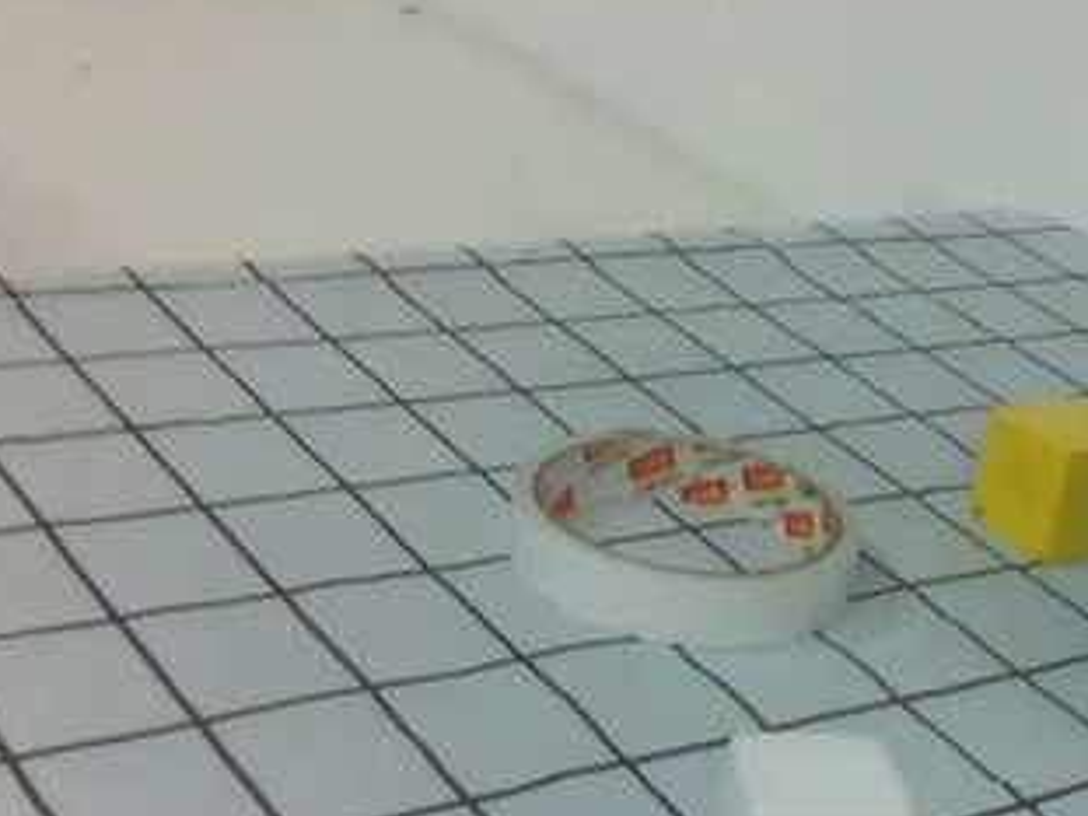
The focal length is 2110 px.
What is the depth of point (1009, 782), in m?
0.49
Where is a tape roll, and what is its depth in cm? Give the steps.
Position in the image: (575, 481)
Edge pixels: (515, 518), (855, 561)
Span in pixels = sqrt((855 - 515)^2 + (561 - 518)^2) = 343 px
Physical span ≈ 8.9 cm
Depth = focal length * physical span / span in pixels = 2110 * 8.9 / 343 = 54.7 cm
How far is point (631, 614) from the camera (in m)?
0.53
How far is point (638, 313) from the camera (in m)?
0.73
